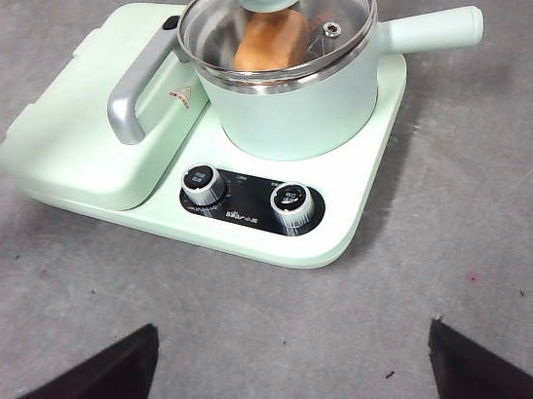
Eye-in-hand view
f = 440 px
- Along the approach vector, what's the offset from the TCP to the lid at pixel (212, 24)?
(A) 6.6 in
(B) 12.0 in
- B
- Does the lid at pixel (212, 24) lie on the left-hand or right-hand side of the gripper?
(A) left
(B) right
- A
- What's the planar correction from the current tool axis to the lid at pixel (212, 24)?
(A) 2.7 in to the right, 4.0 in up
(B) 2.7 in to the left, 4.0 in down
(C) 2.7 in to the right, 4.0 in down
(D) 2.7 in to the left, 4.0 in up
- D
